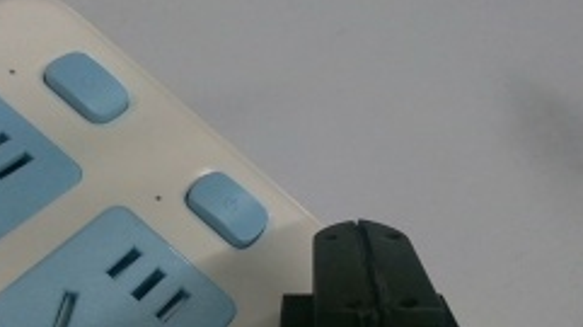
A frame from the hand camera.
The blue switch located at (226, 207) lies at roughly 11.6 centimetres from the camera.
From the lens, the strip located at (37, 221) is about 10.0 centimetres away.
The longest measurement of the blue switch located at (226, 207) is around 1.9 centimetres.
